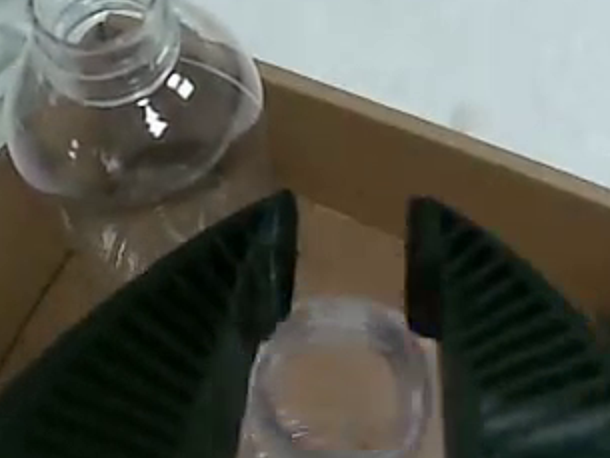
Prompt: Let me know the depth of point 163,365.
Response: 0.104 m or so.

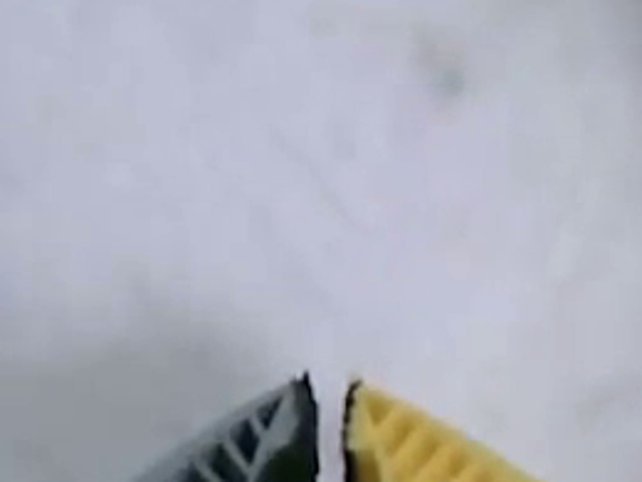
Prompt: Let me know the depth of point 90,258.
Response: 0.155 m or so.

